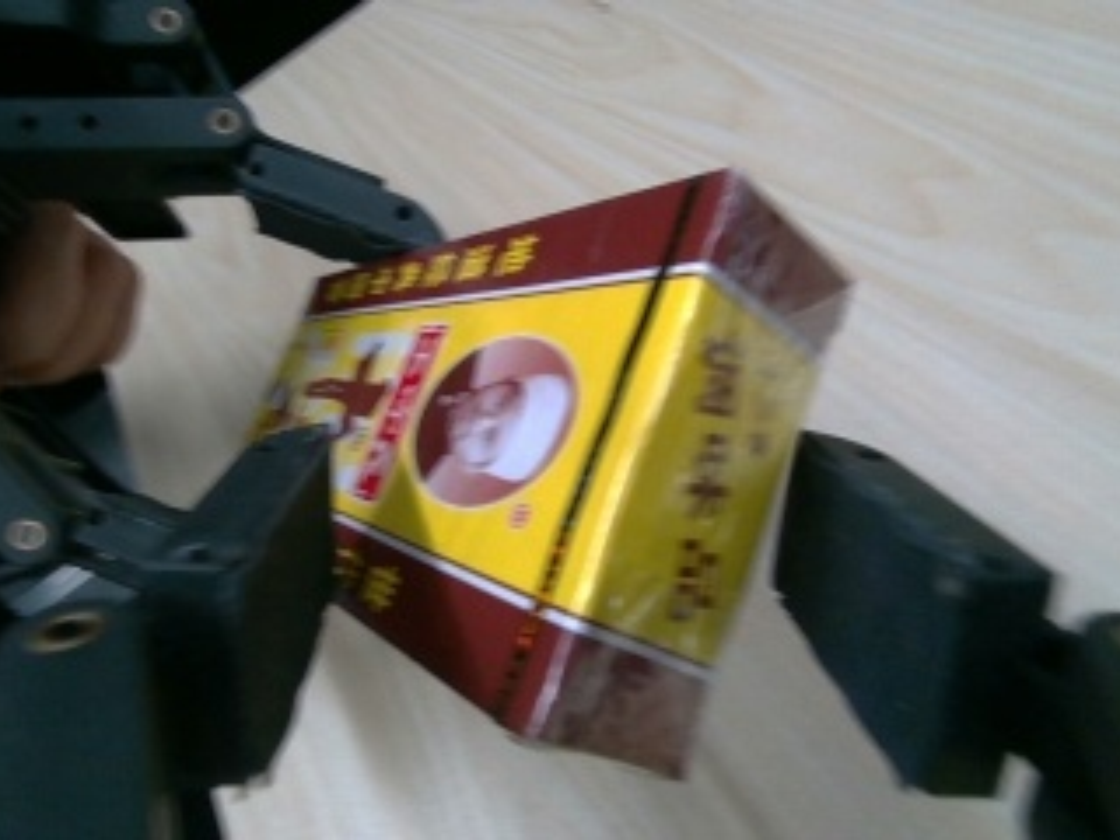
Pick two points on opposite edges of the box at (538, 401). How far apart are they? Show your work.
Actual size ≈ 5.8 cm
Edges: (444, 677), (608, 200)
Size in pixels = √((608 - 444)² + (677 - 200)²) = 504 px
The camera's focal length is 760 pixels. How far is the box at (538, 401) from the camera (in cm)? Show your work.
Depth = focal length × actual size / size in pixels = 760 × 5.8 / 504 = 8.7 cm
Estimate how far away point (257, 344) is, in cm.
28.6
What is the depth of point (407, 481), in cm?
10.2
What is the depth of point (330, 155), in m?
0.347
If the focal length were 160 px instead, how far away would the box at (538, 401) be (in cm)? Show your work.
Depth = focal length × actual size / size in pixels = 160 × 5.8 / 504 = 1.8 cm
